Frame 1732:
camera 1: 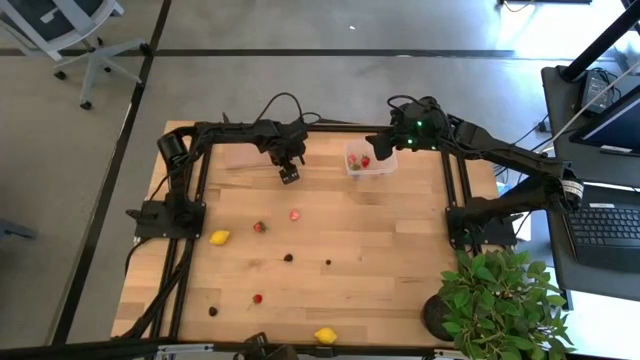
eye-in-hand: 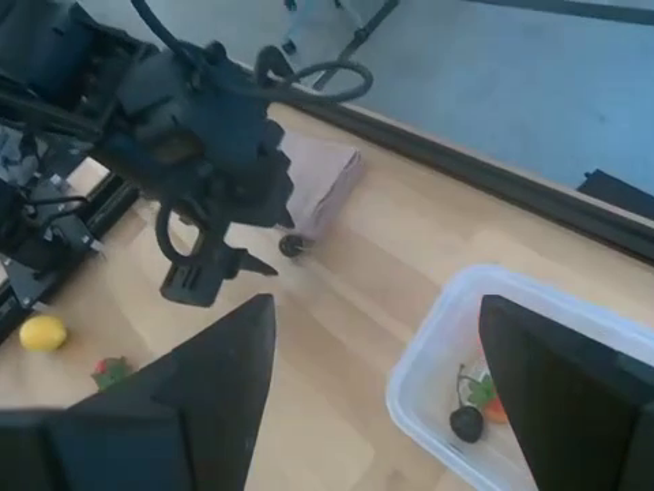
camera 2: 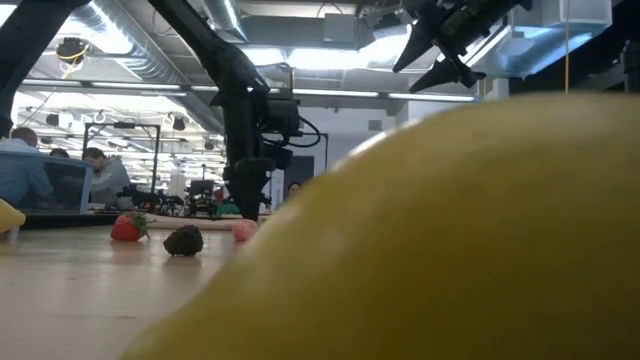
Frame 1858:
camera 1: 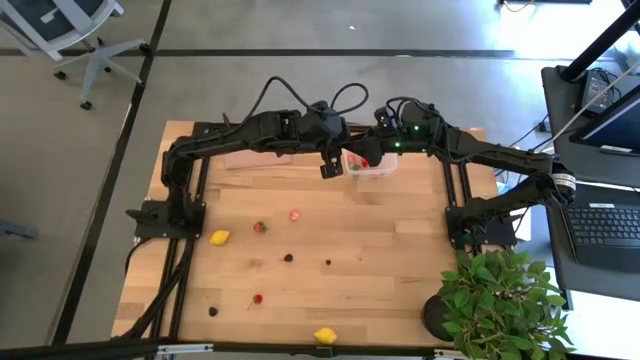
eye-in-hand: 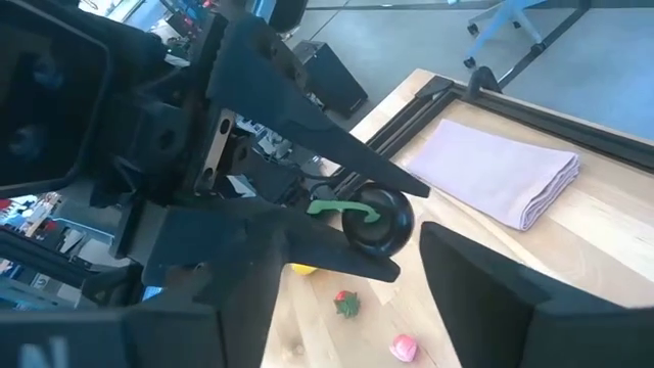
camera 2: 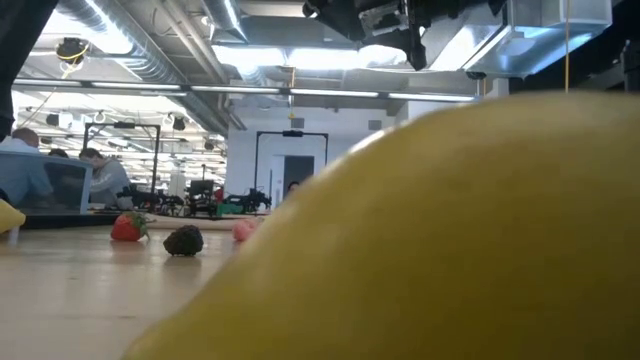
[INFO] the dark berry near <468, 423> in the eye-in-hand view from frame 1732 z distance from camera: 12.5 inches.
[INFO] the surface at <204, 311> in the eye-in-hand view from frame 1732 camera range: 19.2 inches.
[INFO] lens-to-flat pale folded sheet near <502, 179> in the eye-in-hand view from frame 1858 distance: 17.8 inches.
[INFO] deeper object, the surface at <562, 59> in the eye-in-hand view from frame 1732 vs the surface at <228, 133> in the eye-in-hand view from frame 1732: The surface at <562, 59> in the eye-in-hand view from frame 1732.
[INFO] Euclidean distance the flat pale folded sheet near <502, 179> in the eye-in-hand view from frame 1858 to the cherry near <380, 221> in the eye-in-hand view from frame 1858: 15.7 inches.
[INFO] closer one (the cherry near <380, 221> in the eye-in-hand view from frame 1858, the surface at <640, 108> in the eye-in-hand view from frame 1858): The cherry near <380, 221> in the eye-in-hand view from frame 1858.
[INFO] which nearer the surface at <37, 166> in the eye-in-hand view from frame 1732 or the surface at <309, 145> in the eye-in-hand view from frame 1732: The surface at <309, 145> in the eye-in-hand view from frame 1732.
